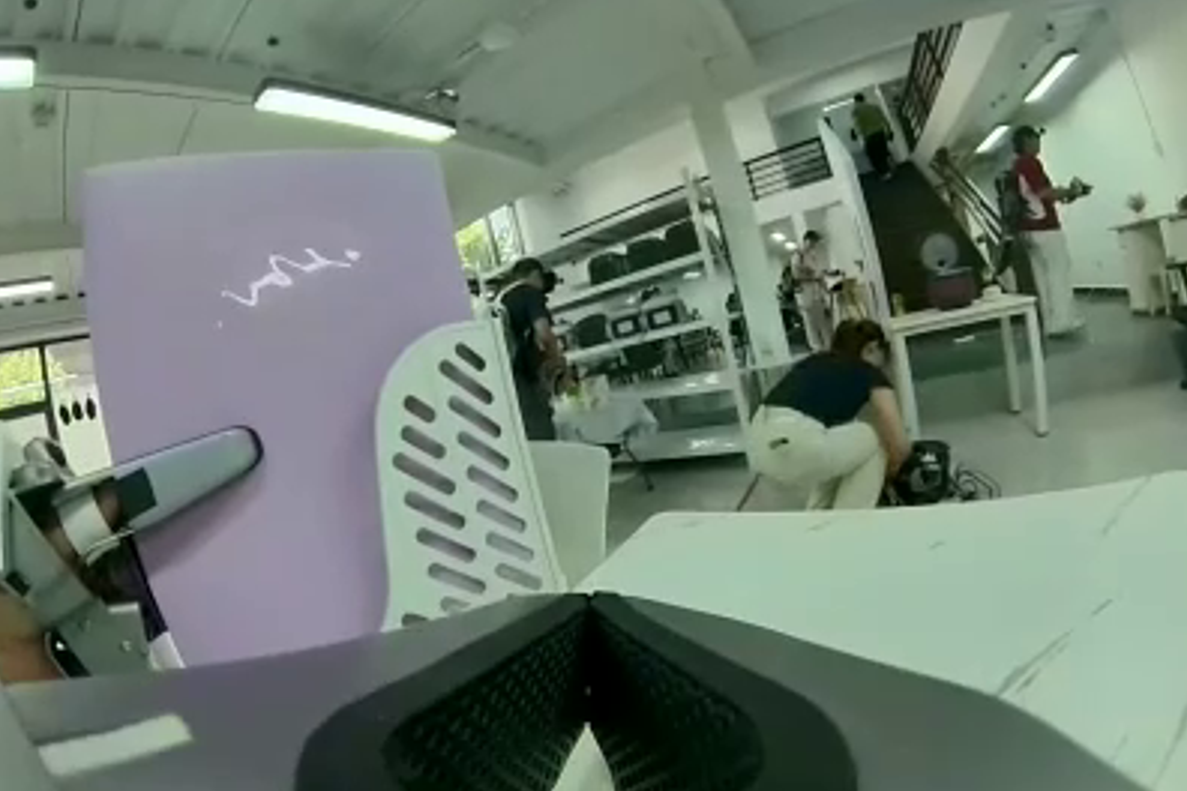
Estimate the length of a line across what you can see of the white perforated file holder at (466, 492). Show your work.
Actual size ≈ 10.2 cm
Edge pixels: (379, 482), (528, 448)
Size in the image = √((528 − 379)² + (482 − 448)²) = 153 px
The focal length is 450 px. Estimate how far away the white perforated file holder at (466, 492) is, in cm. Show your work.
Depth = focal length × actual size ÷ size in the image = 450 × 10.2 ÷ 153 = 30.0 cm
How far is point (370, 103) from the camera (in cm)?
199.2
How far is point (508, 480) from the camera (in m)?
0.304
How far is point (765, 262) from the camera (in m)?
3.032
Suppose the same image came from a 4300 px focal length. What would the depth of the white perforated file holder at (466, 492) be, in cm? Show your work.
Depth = focal length × actual size ÷ size in the image = 4300 × 10.2 ÷ 153 = 286.7 cm
